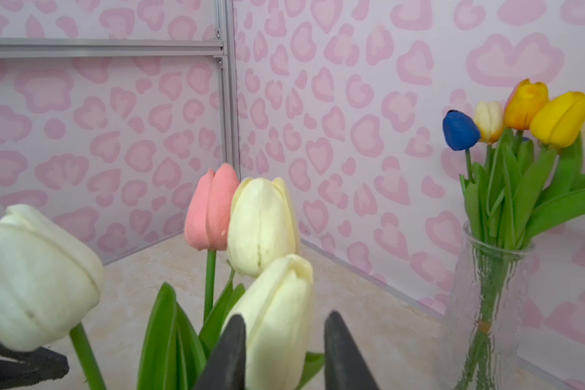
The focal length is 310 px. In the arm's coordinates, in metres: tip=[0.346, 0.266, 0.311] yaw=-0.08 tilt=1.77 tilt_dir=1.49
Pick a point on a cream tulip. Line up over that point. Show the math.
Cream tulip: pixel (31, 275)
Spot straight below the gripper: (280, 389)
Gap right in the picture ≈ -0.077 m
Gap up in the picture ≈ 0.007 m
Picture right, in the arm's axes = (cos(yaw), sin(yaw)) = (cos(-0.08), sin(-0.08)) = (0.997, -0.080)
Picture up, in the arm's axes = (-sin(yaw), cos(yaw)) = (0.080, 0.997)
Move = gap right × picture right + gap up × picture up = -0.077 × (0.997, -0.080) + 0.007 × (0.080, 0.997) = (-0.076, 0.013) m
Target = tip + move = (0.346, 0.266) + (-0.076, 0.013) = (0.270, 0.279) m
Distance to move = √((-0.076)² + 0.013²) = 0.077 m
Already lined up (within 0.02 m)? 0.077 ≥ 0.02, so no
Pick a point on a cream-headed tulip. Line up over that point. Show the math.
Cream-headed tulip: pixel (262, 236)
Spot straight below the gripper: (280, 389)
Gap right in the picture ≈ -0.008 m
Gap up in the picture ≈ 0.047 m
Picture right, in the arm's axes = (cos(yaw), sin(yaw)) = (cos(-0.08), sin(-0.08)) = (0.997, -0.080)
Picture up, in the arm's axes = (-sin(yaw), cos(yaw)) = (0.080, 0.997)
Move = gap right × picture right + gap up × picture up = -0.008 × (0.997, -0.080) + 0.047 × (0.080, 0.997) = (-0.004, 0.047) m
Target = tip + move = (0.346, 0.266) + (-0.004, 0.047) = (0.342, 0.313) m
Distance to move = √((-0.004)² + 0.047²) = 0.047 m
Already lined up (within 0.02 m)? 0.047 ≥ 0.02, so no
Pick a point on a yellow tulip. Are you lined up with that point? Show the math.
Yellow tulip: pixel (559, 121)
Spot straight below the gripper: (280, 389)
Gap right in the picture ≈ 0.232 m
Gap up in the picture ≈ 0.180 m
Picture right, in the arm's axes = (cos(yaw), sin(yaw)) = (cos(-0.08), sin(-0.08)) = (0.997, -0.080)
Picture up, in the arm's axes = (-sin(yaw), cos(yaw)) = (0.080, 0.997)
Move = gap right × picture right + gap up × picture up = 0.232 × (0.997, -0.080) + 0.180 × (0.080, 0.997) = (0.246, 0.161) m
Target = tip + move = (0.346, 0.266) + (0.246, 0.161) = (0.592, 0.427) m
Distance to move = √(0.246² + 0.161²) = 0.294 m
Lined up (within 0.02 m)? 0.294 ≥ 0.02, so no
